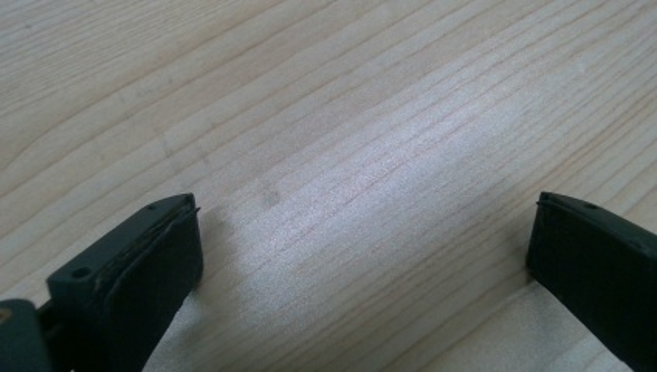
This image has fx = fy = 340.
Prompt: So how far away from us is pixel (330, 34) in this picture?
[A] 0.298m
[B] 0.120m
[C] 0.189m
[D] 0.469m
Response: B

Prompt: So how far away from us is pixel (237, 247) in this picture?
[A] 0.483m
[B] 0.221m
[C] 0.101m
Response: C

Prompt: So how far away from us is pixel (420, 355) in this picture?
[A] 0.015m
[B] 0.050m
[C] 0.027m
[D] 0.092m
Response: D

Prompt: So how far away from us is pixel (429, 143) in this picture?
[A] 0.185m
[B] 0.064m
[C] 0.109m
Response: C

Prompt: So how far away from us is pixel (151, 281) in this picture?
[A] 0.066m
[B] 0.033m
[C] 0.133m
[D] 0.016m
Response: A

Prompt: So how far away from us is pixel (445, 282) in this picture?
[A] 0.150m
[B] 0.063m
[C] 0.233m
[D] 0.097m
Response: D

